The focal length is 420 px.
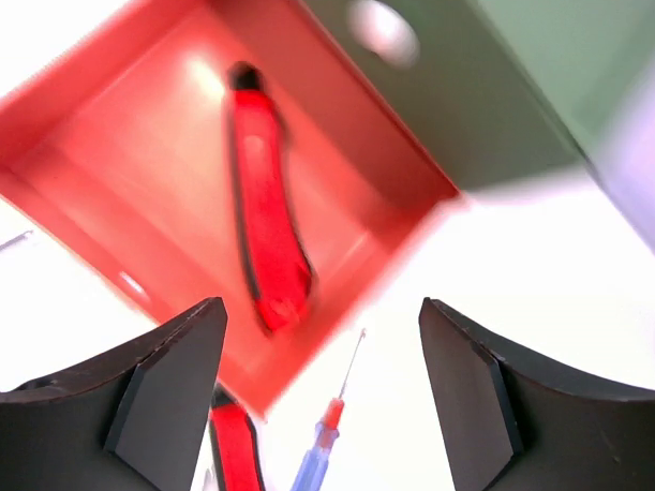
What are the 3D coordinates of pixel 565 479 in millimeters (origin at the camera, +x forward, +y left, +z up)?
(60, -34, -34)

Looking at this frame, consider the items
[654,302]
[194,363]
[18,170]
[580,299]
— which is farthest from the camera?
[654,302]

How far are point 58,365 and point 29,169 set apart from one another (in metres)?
0.132

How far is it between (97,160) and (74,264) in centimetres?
8.5

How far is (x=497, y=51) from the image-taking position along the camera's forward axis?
0.156 metres

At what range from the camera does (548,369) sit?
0.081 meters

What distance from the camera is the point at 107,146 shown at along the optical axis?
9.78 inches

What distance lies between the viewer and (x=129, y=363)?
8.6 centimetres

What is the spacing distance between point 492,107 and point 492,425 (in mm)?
133

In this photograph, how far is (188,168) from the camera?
0.864 feet

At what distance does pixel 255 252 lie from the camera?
0.864ft

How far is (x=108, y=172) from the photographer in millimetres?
249

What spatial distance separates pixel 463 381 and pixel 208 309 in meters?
0.076

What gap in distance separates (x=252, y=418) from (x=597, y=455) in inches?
11.82

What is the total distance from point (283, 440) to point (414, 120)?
0.834ft

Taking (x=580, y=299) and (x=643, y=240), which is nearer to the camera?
(x=580, y=299)

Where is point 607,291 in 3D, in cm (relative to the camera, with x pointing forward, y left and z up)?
(46.7, -30.9, -5.0)

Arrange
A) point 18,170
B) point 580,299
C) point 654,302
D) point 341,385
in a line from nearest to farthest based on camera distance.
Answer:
point 18,170
point 341,385
point 580,299
point 654,302

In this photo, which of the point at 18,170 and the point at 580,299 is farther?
the point at 580,299

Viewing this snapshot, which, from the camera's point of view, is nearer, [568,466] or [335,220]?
[568,466]

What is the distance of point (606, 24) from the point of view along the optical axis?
0.182 metres

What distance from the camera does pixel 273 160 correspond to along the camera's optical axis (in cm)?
26.9

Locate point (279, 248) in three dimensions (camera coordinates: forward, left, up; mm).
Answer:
(266, 30, -2)
